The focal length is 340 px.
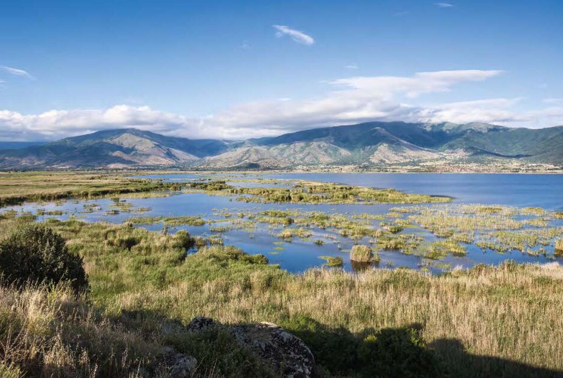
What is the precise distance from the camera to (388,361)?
859 centimetres

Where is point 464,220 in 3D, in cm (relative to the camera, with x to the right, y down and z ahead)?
(2653, 468, 4891)

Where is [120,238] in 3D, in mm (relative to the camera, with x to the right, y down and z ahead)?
(-15047, 4683, 31235)

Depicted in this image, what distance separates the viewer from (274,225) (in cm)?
4674

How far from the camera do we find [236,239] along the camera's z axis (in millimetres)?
37794

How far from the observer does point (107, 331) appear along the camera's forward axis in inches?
253

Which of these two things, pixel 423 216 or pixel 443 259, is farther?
pixel 423 216

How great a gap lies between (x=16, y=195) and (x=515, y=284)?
291 feet

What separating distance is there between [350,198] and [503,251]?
152ft

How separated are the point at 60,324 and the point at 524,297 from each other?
1832cm

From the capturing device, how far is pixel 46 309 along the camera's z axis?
627 cm

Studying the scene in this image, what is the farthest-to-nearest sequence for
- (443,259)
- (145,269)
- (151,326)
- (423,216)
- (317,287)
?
(423,216) > (443,259) > (145,269) > (317,287) > (151,326)

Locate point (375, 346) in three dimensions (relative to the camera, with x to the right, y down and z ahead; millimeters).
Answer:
(2510, 4215, 8952)

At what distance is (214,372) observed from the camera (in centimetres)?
618

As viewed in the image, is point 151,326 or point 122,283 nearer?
point 151,326

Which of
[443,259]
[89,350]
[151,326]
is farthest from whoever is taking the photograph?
[443,259]

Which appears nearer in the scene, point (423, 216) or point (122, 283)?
point (122, 283)

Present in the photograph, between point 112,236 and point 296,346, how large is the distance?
3006 cm

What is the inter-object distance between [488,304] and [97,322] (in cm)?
1544

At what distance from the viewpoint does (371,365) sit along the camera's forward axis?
8.73 metres

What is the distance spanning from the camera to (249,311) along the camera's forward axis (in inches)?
543

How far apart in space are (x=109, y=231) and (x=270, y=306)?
2763 centimetres

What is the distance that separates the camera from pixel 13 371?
430cm
